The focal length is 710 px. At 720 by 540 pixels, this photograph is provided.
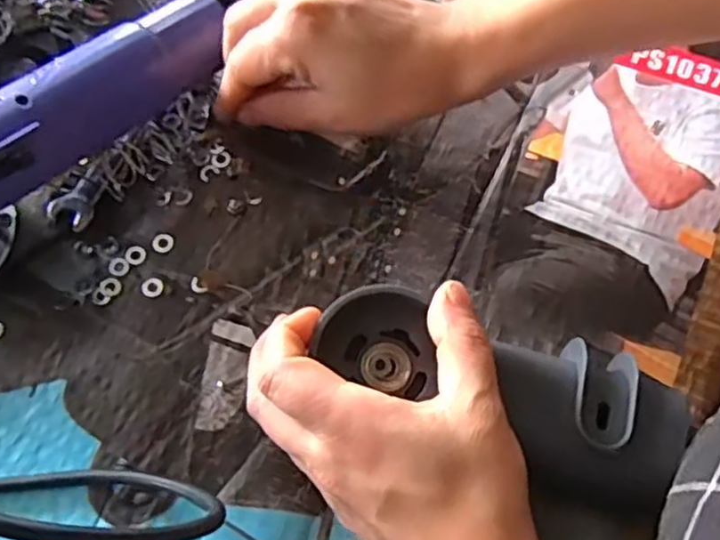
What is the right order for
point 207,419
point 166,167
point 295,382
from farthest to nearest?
point 166,167, point 207,419, point 295,382

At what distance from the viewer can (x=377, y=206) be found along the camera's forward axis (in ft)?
1.24

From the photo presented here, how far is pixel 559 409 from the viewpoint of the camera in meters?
0.29

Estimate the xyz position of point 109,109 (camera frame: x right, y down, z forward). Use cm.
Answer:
(-11.7, -7.4, 34.2)

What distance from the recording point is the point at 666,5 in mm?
314

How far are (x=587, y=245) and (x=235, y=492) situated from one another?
21.4cm

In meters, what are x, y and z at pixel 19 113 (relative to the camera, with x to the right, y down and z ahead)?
(-0.146, -0.066, 0.313)

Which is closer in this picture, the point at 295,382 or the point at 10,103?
the point at 295,382

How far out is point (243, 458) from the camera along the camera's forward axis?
32.1cm

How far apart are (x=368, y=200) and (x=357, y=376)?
0.389ft

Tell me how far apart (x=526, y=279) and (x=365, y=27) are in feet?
0.47

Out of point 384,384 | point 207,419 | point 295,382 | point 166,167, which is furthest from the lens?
point 166,167

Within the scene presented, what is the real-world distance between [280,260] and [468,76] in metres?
0.12

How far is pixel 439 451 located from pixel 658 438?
103mm

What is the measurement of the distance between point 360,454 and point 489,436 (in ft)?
0.16

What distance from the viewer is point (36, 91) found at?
1.055ft

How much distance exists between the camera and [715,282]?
358 millimetres

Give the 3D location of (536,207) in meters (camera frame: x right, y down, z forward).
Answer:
(0.093, -0.032, 0.380)

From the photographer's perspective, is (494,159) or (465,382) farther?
(494,159)

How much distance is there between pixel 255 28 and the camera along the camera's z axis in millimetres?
329

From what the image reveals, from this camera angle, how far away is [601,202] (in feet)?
1.24

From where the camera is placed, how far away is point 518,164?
393mm
